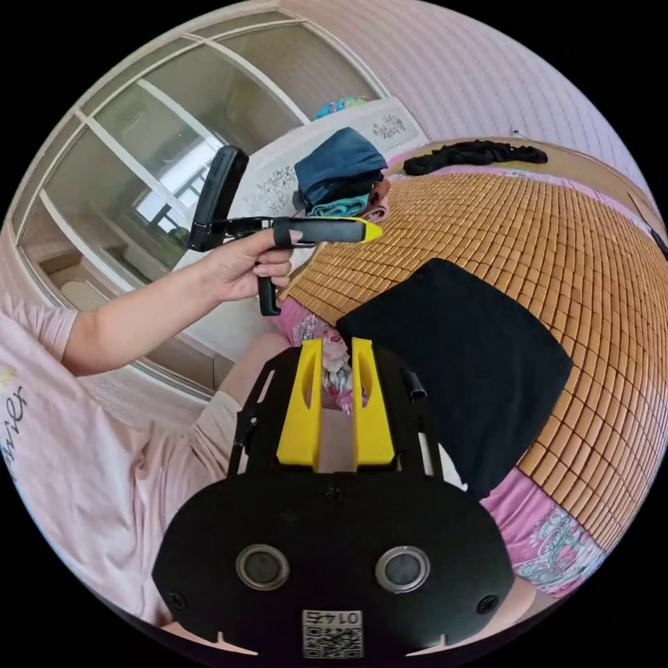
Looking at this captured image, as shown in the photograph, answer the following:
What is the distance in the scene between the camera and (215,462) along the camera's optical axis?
279mm

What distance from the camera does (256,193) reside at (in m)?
0.865

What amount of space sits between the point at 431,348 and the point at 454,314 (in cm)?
7.1

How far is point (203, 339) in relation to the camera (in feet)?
4.274

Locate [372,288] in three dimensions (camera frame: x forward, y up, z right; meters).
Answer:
(0.464, 0.129, 0.101)

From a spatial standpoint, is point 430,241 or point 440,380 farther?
point 430,241

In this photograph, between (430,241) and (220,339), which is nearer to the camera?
(430,241)

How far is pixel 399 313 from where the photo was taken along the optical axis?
0.326 m

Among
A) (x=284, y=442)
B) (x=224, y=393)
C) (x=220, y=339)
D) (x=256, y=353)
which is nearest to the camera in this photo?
(x=284, y=442)

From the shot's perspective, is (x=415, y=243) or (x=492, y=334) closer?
(x=492, y=334)

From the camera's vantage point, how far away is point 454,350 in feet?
0.818

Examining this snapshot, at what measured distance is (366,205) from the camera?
1.987 ft

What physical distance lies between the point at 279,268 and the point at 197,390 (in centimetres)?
141.4

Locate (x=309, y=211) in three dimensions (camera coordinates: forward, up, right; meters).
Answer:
(0.665, 0.502, -0.084)

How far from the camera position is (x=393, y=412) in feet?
0.240

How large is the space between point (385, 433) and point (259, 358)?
19.49 inches

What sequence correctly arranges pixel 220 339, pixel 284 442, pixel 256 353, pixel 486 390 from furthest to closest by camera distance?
pixel 220 339, pixel 256 353, pixel 486 390, pixel 284 442

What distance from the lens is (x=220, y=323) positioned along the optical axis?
129.8 centimetres

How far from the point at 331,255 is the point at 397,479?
72.8 cm

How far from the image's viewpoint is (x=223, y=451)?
30.1 cm

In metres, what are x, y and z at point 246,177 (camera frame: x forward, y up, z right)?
(0.798, 0.902, -0.471)

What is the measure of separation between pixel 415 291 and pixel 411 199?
0.587 m

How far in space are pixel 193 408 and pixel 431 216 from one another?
1603 millimetres
